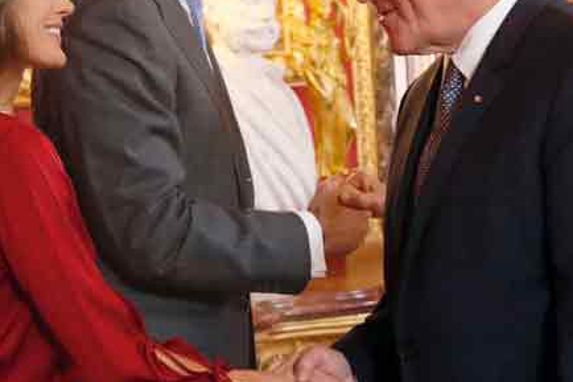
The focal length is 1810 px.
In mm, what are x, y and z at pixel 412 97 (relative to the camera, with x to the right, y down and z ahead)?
(191, -142, 2742)

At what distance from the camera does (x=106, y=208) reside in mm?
2780

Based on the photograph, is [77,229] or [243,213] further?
[243,213]

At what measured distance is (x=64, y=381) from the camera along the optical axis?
2526 mm

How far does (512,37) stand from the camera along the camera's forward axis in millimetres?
2345

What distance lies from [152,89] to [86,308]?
0.52 metres

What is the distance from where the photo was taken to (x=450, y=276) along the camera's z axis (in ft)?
7.62

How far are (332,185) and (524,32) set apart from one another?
91 cm

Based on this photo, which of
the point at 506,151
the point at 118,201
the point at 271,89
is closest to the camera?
the point at 506,151

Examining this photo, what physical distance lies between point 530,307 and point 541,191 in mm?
150

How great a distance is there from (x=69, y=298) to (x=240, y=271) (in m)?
0.51

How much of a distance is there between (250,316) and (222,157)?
0.99 ft

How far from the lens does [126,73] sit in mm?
2813

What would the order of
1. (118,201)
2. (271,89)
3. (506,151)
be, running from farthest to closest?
(271,89) → (118,201) → (506,151)

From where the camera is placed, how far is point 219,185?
9.75 feet

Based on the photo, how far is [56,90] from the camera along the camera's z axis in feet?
9.32

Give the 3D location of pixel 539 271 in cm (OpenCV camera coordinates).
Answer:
(32, 10, 228)

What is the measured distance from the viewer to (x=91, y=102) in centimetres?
280

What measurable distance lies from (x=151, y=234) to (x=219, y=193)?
0.77 ft

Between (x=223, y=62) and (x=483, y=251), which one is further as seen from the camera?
(x=223, y=62)

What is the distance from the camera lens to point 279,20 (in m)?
6.40

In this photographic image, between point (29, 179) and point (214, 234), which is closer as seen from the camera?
point (29, 179)

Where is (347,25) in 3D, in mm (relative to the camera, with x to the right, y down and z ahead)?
(227, -611, 6703)
